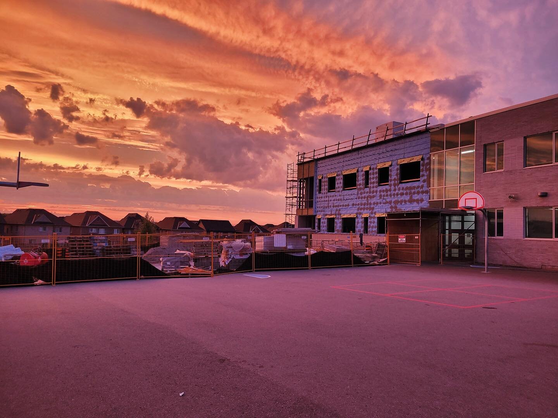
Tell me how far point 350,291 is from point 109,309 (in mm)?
7516

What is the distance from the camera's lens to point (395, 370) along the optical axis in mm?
5121

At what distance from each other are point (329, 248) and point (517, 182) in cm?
1310

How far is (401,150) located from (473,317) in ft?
76.9

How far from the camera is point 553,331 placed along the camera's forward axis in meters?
7.30

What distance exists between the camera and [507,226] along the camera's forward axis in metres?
21.9

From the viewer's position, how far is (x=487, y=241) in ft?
63.6

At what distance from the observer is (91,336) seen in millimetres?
6867

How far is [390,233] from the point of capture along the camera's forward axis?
27578mm

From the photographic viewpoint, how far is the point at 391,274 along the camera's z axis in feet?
60.1

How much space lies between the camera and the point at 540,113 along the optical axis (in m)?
20.8

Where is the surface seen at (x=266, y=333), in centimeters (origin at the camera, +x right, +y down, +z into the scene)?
(-24, 239, 706)

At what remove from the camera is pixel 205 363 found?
5383 millimetres

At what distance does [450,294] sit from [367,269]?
8.87 m

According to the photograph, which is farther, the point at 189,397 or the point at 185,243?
the point at 185,243

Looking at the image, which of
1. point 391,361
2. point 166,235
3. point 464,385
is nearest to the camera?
point 464,385

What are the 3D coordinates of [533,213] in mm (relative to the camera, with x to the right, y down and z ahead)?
(14570, 277, 20969)

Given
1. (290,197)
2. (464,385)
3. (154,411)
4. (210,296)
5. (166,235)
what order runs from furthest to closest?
(290,197)
(166,235)
(210,296)
(464,385)
(154,411)

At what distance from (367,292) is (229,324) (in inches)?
245

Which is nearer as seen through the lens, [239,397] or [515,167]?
[239,397]

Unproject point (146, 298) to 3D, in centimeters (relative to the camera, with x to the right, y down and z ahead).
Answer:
(-402, 273, 1112)

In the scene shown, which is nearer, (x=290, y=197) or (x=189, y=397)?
(x=189, y=397)

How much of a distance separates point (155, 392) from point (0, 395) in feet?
5.96
